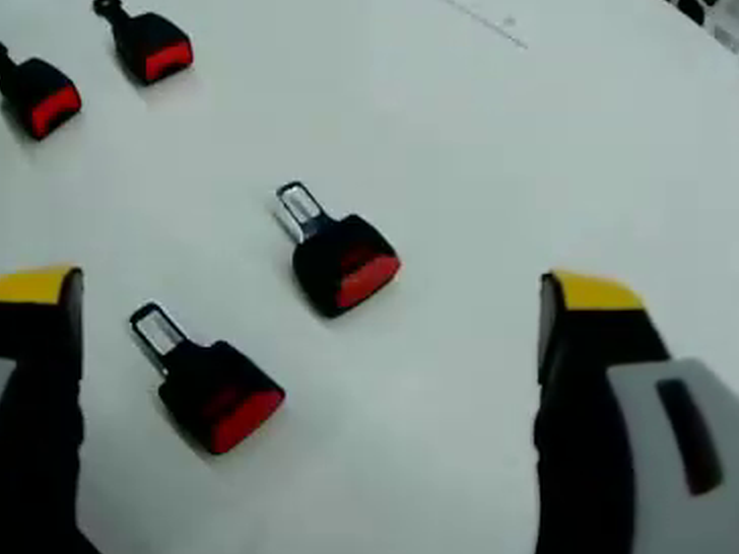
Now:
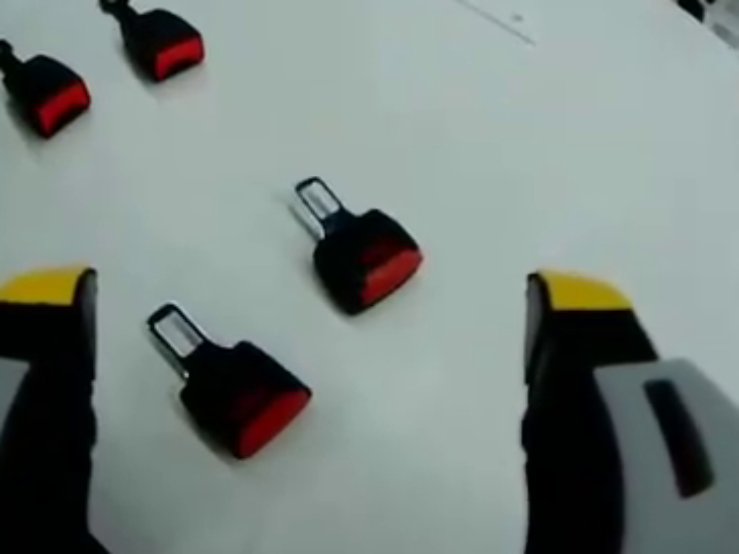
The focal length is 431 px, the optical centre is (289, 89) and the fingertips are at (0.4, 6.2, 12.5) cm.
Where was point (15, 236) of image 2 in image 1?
[9, 236]
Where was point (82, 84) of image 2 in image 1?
[73, 87]
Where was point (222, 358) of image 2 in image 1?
[199, 356]
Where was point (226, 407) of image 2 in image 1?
[200, 404]
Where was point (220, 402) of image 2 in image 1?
[195, 400]
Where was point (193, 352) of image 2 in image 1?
[173, 350]
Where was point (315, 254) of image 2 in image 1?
[294, 258]
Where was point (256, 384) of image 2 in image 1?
[230, 383]
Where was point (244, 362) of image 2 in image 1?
[220, 361]
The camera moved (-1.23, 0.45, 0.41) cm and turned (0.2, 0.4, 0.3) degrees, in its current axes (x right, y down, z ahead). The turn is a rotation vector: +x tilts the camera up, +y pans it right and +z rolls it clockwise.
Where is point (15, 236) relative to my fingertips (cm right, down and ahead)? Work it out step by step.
In image 1: (9, 236)
Lens distortion: too large to triangulate
Depth by eye ~ 22.0 cm
Right of the camera ~ -17.3 cm
Down from the camera ~ 9.3 cm
From the fingertips = (right, down, depth) - fingertips = (-17.3, 9.3, 22.0) - (0.4, 6.2, 12.5) = (-17.7, 3.1, 9.5) cm
If I closed now, would that point be between the fingertips? no
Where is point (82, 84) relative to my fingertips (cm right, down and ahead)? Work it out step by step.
In image 1: (73, 87)
Lens distortion: too large to triangulate
Depth by eye ~ 28.9 cm
Right of the camera ~ -15.1 cm
Down from the camera ~ -0.4 cm
From the fingertips = (right, down, depth) - fingertips = (-15.1, -0.4, 28.9) - (0.4, 6.2, 12.5) = (-15.5, -6.6, 16.4) cm
If I closed now, would that point be between the fingertips? no
